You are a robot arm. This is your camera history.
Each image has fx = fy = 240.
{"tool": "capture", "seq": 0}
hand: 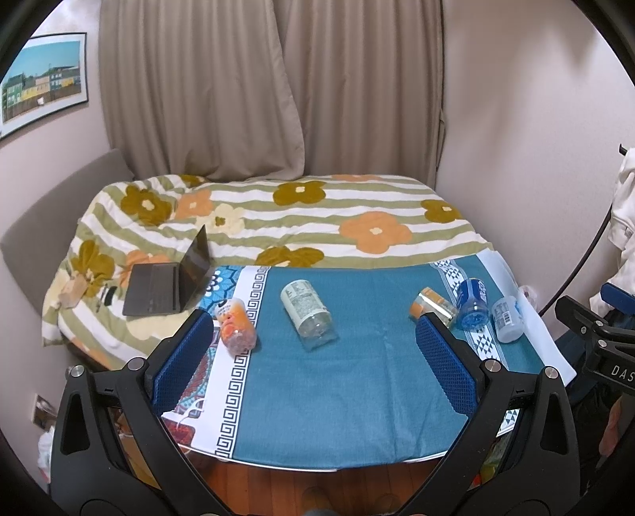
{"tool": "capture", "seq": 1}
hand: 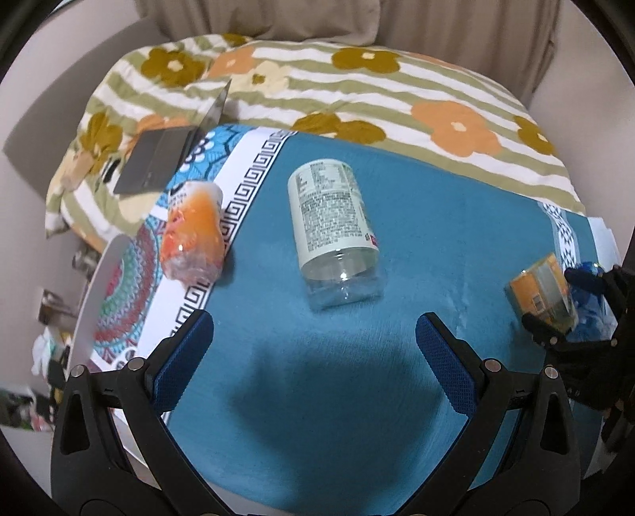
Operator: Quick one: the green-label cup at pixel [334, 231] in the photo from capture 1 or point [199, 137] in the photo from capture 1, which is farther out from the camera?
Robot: point [199, 137] in the photo from capture 1
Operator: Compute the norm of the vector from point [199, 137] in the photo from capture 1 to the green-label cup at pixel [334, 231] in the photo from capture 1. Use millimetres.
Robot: ~676 mm
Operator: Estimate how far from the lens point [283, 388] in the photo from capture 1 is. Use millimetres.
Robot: It's about 176 mm away.
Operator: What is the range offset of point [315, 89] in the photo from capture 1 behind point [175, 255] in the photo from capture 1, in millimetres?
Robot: Depth difference is 504 mm.
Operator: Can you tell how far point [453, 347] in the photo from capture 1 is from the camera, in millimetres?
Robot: The depth is 78 mm.
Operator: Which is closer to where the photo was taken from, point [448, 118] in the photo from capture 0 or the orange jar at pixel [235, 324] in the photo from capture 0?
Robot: The closer one is the orange jar at pixel [235, 324] in the photo from capture 0.
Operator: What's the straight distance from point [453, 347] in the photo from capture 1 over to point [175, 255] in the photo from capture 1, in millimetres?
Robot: They're about 190 mm apart.
